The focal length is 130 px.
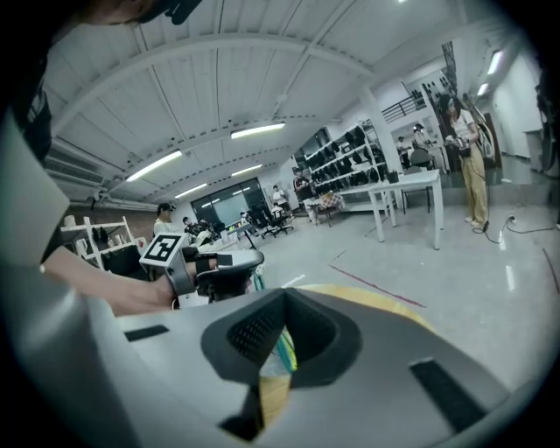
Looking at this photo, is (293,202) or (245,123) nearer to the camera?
(245,123)

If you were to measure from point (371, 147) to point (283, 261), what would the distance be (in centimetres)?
287.4

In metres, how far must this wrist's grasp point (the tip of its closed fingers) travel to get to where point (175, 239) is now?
0.175

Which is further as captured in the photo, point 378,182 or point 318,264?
point 378,182

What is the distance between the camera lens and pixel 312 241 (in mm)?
2678

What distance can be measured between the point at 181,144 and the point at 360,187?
12.942 feet

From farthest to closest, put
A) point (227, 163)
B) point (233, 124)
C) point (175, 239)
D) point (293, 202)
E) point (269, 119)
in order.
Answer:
point (293, 202), point (227, 163), point (269, 119), point (233, 124), point (175, 239)

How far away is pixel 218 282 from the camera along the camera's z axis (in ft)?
0.576

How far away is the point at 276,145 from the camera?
428.6 cm

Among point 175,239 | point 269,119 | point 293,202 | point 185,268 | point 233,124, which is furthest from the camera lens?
point 293,202

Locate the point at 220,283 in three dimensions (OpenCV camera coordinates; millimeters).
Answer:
(-98, 93, 178)

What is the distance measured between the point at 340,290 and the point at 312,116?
4325 mm

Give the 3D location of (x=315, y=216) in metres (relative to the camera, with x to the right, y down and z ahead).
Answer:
(0.837, -0.136, 3.563)

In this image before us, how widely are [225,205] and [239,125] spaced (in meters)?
2.842

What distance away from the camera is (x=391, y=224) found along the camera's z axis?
6.234ft

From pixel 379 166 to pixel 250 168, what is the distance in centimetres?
389.0

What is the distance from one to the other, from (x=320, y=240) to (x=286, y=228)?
1.740 meters

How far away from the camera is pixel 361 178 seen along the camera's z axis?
243.5 centimetres

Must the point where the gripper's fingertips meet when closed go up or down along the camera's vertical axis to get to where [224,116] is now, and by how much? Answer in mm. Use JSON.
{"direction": "up", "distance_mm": 2079}

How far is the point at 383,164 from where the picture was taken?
2276 mm

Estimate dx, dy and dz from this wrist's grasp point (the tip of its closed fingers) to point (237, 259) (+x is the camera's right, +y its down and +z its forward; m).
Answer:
(-0.066, 0.006, 0.087)

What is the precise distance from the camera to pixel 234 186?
179.96 inches

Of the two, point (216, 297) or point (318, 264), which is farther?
point (318, 264)

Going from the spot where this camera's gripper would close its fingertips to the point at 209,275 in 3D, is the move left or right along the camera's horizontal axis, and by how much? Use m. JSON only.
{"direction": "left", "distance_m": 0.100}

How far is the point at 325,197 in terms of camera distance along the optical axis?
2899 millimetres

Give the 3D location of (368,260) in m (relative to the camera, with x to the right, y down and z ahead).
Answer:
(1.016, 0.471, 1.411)

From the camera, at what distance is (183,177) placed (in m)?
3.535
